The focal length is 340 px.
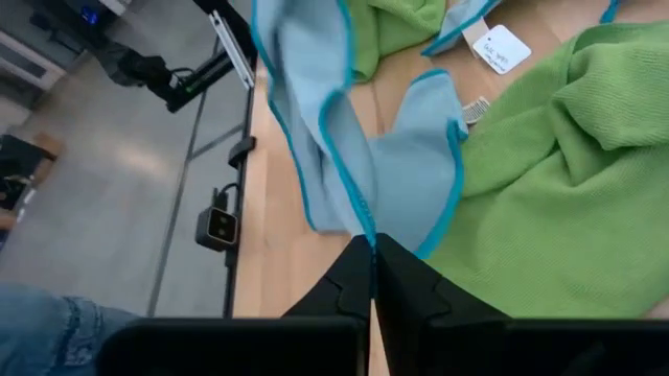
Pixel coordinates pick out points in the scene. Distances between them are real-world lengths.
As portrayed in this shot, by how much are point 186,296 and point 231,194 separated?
1568mm

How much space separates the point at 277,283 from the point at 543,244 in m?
0.27

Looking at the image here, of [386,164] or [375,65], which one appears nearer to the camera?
[386,164]

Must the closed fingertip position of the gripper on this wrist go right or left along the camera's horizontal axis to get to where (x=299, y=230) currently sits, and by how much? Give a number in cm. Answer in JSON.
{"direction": "left", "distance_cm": 5.4}

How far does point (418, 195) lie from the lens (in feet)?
1.01

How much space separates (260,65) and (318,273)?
47.2 cm

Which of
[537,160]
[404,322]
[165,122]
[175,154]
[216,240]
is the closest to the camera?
[404,322]

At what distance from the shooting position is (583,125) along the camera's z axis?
0.24m

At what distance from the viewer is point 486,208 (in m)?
0.27

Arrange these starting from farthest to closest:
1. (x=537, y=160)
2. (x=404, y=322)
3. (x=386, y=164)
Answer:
(x=386, y=164)
(x=537, y=160)
(x=404, y=322)

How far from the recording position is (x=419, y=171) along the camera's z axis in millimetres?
316

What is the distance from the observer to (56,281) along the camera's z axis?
2889mm

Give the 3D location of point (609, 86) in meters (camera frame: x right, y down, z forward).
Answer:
(0.184, -0.071, 0.226)

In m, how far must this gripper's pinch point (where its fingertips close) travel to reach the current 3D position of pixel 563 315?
0.20

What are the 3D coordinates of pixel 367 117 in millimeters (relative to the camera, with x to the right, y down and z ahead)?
(39, -92, 423)

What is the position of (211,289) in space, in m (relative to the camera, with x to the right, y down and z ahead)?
(-0.634, 0.502, 1.716)

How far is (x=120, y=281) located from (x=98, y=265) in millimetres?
471

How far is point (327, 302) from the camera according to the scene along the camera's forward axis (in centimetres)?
6.3

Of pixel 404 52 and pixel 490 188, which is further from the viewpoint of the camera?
pixel 404 52

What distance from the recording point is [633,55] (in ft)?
0.74

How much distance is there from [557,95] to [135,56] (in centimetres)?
77.6

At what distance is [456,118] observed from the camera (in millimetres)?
317

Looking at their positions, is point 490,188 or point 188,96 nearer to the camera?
point 490,188

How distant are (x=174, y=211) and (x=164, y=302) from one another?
651 millimetres

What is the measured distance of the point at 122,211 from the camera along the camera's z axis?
2.76 metres

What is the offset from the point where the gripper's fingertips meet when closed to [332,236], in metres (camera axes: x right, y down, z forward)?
(-0.014, 0.031, 0.261)

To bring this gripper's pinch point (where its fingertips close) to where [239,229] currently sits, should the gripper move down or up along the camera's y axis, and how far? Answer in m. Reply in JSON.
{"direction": "down", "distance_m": 0.034}
